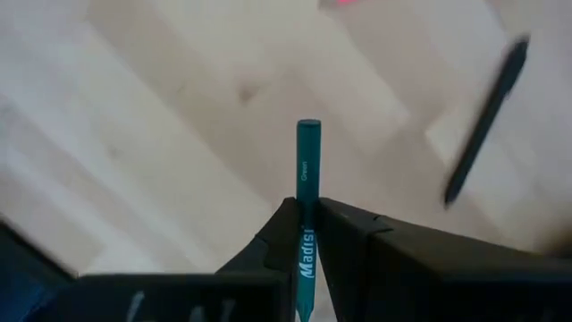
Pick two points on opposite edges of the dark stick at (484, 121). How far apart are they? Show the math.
True size ≈ 14.6 cm
Edge pixels: (444, 202), (528, 35)
Apparent size = sqrt((528 - 444)^2 + (202 - 35)^2) = 187 px
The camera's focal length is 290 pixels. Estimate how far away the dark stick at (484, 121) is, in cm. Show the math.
Distance from the camera = focal length * true size / apparent size = 290 * 14.6 / 187 = 22.6 cm
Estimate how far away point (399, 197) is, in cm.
25.9
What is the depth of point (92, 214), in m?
0.266
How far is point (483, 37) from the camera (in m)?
0.222
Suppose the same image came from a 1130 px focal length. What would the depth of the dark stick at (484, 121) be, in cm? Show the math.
Distance from the camera = focal length * true size / apparent size = 1130 * 14.6 / 187 = 88.2 cm
